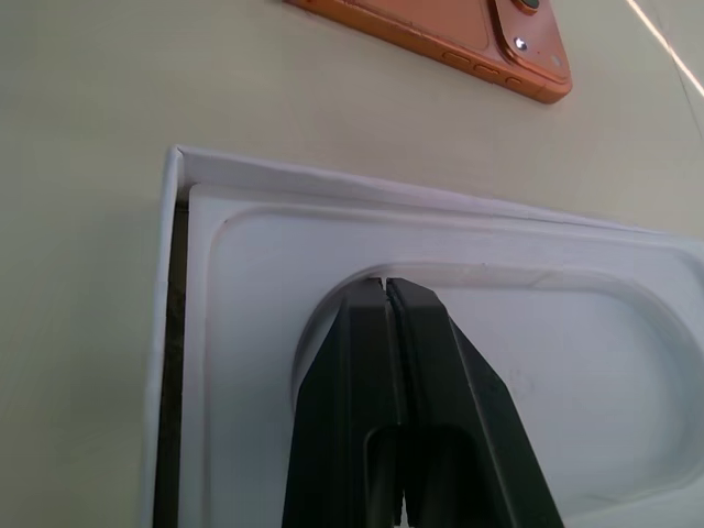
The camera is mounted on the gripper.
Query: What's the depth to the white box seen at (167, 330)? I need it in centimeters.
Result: 8.3 centimeters
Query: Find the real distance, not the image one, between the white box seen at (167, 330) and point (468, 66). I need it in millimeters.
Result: 158 millimeters
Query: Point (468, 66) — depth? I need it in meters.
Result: 0.177 meters
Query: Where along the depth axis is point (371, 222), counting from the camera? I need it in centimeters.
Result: 10.8 centimeters
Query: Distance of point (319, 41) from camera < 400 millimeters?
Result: yes
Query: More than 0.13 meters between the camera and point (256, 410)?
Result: no
